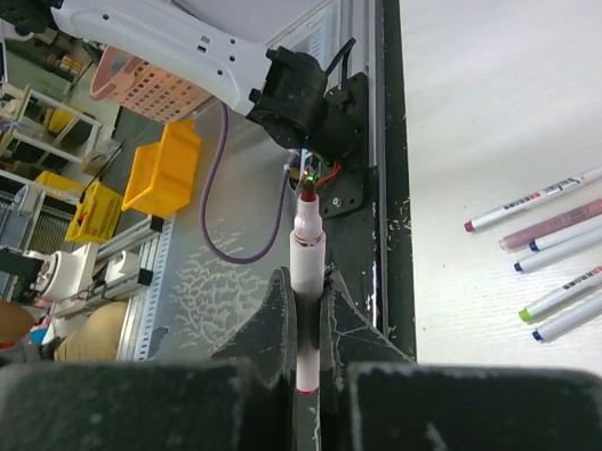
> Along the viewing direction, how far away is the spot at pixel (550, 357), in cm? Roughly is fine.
32cm
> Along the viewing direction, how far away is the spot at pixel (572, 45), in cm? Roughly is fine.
38cm
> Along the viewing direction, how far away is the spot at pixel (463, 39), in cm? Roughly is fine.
48cm
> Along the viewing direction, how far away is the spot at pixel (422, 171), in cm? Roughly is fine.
46cm
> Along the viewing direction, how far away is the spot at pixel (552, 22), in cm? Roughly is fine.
41cm
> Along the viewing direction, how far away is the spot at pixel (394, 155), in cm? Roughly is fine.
51cm
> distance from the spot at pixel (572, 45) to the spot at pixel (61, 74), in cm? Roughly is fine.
608cm
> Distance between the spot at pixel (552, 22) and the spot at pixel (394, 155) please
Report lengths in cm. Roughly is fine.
20cm
